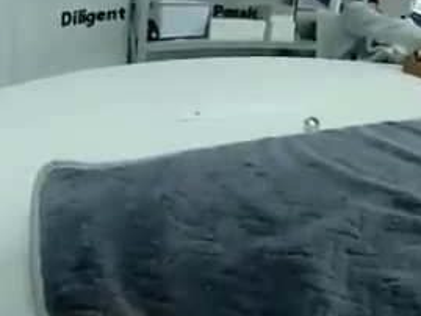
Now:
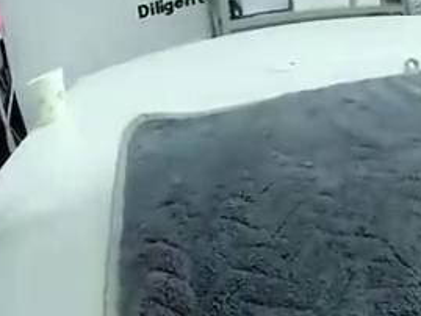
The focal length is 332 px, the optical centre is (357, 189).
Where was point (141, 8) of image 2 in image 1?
[65, 15]
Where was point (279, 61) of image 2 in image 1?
[186, 106]
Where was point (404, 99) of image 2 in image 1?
[300, 165]
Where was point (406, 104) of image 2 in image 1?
[301, 171]
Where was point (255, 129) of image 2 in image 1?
[160, 190]
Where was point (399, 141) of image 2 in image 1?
[294, 214]
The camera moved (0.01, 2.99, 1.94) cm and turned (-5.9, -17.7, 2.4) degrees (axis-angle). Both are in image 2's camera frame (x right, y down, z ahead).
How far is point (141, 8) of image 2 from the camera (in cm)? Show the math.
Match in image 1: (65, 15)
Lens distortion: too large to triangulate
Depth ≈ 178.5 cm
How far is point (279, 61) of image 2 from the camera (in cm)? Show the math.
Match in image 1: (186, 106)
Lens distortion: too large to triangulate
Depth ≈ 50.3 cm
